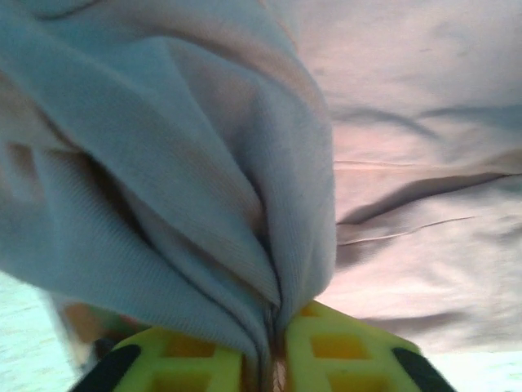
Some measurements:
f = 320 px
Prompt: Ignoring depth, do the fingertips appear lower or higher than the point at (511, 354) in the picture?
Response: higher

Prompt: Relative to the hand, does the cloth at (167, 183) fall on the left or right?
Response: left

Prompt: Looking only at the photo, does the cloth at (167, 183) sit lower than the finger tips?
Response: no

